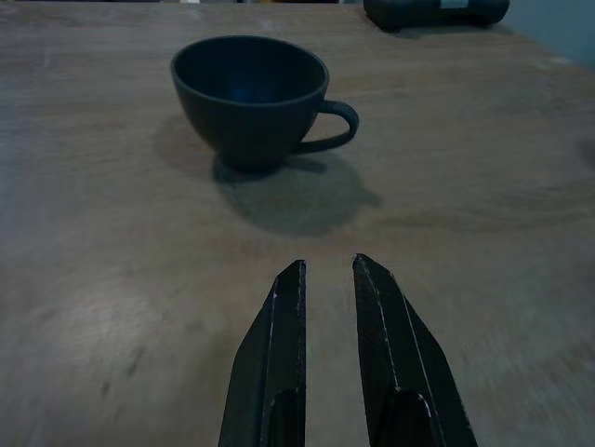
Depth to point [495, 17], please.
52.2 centimeters.
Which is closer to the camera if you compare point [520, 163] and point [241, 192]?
Point [241, 192].
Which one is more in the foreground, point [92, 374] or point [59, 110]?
Point [92, 374].
